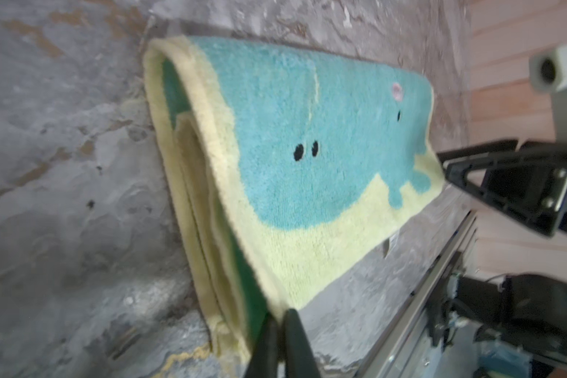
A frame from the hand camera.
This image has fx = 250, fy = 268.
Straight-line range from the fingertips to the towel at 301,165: 68 mm.
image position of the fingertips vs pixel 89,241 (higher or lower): Lower.
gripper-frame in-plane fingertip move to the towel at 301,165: Right: 12 mm, then up: 39 mm.
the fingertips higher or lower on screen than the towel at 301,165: Lower.
